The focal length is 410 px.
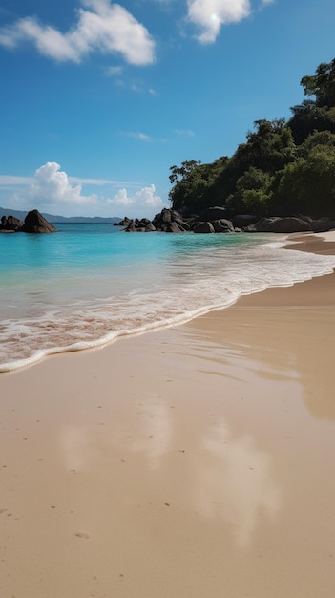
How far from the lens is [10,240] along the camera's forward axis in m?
41.9

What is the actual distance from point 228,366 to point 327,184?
53.7 metres

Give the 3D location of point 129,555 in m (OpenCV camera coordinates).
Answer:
(-0.14, 0.95, 1.53)

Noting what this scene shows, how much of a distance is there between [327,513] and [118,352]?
9.45 feet

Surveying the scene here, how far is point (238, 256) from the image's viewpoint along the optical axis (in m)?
18.5

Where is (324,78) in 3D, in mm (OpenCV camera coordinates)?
(24041, -33585, 63000)

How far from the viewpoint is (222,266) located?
14.2 m

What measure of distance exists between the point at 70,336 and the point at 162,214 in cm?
6620

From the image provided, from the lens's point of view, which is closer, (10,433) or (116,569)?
(116,569)

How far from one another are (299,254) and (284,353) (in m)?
14.8

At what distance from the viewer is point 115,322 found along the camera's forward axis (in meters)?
5.72

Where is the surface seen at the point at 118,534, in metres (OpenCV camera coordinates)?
(-0.19, 0.93, 1.63)

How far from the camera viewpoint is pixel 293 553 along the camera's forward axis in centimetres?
152

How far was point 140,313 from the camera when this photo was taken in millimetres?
6316

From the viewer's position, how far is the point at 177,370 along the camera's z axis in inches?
148

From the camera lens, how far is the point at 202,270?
1311 cm

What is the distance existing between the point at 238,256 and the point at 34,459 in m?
17.0

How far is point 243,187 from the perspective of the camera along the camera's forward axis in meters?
65.9

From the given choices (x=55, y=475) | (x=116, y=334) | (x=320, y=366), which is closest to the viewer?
(x=55, y=475)

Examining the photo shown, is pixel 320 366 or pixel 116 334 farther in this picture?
pixel 116 334

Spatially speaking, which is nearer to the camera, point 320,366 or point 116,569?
point 116,569

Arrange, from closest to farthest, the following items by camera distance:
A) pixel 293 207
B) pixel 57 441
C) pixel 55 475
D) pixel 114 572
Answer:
pixel 114 572
pixel 55 475
pixel 57 441
pixel 293 207

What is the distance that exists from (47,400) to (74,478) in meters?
1.13
